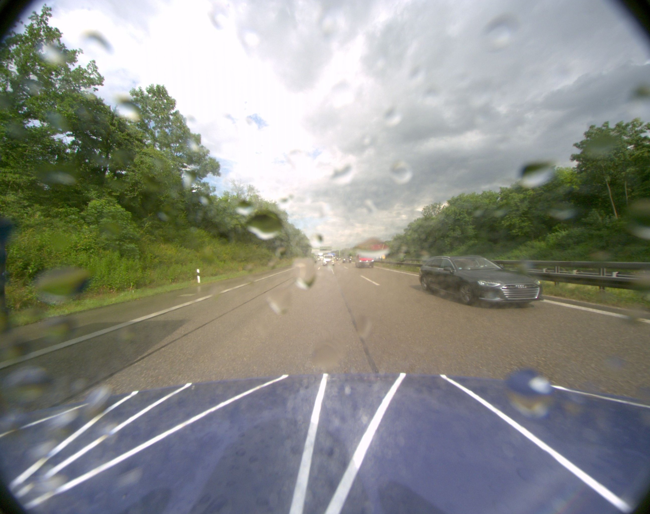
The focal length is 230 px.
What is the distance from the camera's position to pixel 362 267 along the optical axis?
3271cm

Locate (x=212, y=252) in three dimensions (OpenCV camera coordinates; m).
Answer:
(-12.47, -0.81, 24.99)

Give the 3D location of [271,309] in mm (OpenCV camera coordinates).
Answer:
(-1788, 1624, 7435)

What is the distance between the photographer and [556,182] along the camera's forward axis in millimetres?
38743

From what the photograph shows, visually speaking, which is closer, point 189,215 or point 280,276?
point 280,276

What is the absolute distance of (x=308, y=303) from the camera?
27.0 feet

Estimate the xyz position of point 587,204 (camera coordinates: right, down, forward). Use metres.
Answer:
(47.86, -10.02, 41.77)

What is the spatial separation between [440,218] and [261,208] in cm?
4923

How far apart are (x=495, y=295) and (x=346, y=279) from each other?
9.82 meters

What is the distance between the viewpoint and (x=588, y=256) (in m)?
28.6

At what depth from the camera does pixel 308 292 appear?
10880mm

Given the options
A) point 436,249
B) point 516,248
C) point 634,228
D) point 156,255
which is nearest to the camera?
point 156,255

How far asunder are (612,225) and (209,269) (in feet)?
164

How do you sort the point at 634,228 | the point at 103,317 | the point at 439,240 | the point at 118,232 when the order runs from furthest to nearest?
1. the point at 439,240
2. the point at 634,228
3. the point at 118,232
4. the point at 103,317

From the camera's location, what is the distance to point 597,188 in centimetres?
3878

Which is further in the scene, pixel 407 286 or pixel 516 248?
pixel 516 248

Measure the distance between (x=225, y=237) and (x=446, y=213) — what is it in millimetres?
55805

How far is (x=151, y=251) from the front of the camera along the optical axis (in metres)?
16.7

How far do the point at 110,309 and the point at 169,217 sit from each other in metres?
17.8

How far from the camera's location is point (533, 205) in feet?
130

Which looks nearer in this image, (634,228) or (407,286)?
(407,286)

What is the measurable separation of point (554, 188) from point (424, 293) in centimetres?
4868

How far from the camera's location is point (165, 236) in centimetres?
2211
